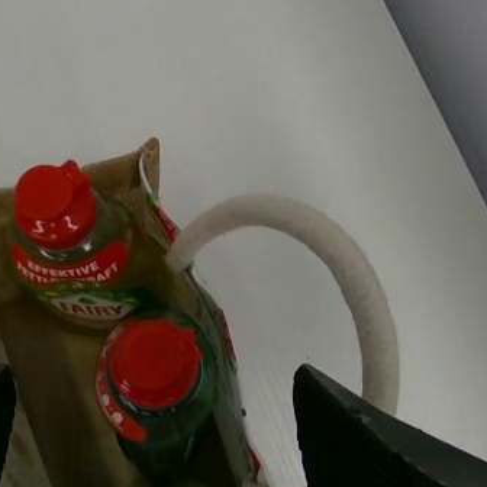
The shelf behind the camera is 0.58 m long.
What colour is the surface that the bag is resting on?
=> White
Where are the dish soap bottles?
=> Inside the brown bag
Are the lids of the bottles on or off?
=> The lids are on both bottles.
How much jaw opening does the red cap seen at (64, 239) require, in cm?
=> 3.1
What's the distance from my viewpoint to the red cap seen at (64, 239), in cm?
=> 21.2
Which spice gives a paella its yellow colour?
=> Saffron
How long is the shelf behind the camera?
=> The shelf is 0.58 m long.
